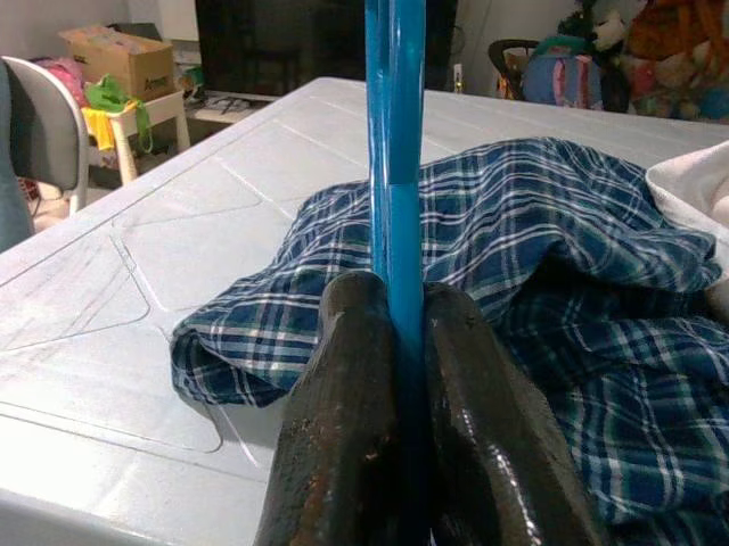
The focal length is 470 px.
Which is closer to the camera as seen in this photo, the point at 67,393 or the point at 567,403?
the point at 567,403

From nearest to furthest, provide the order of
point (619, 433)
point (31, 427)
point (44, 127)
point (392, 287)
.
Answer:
point (392, 287)
point (619, 433)
point (31, 427)
point (44, 127)

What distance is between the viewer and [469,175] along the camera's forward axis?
211 millimetres

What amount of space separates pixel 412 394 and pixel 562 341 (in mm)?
103

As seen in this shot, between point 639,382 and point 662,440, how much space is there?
0.063 ft

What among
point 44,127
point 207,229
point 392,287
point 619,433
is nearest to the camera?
point 392,287

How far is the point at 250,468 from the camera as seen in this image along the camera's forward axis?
172mm

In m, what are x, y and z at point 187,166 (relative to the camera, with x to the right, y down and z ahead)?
(-0.170, -0.099, 0.434)

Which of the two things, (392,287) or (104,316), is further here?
(104,316)

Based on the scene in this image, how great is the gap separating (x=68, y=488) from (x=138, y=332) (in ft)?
0.282

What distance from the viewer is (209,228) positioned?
1.096 ft

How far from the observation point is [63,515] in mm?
158

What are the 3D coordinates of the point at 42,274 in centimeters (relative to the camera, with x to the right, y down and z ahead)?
(-19.2, 0.2, 27.1)

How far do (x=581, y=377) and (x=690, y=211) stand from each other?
0.120m

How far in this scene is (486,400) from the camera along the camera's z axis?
0.061m

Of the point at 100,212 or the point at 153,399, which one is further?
the point at 100,212

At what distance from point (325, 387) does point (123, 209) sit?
1.128 feet

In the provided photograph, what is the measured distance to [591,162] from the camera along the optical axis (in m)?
0.248

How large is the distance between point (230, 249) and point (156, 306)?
0.071 meters

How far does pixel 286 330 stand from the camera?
0.575 ft

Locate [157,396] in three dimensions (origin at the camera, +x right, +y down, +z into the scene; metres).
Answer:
(-0.091, 0.054, 0.199)

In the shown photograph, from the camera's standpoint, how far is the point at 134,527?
0.153 m

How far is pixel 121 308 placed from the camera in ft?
0.818
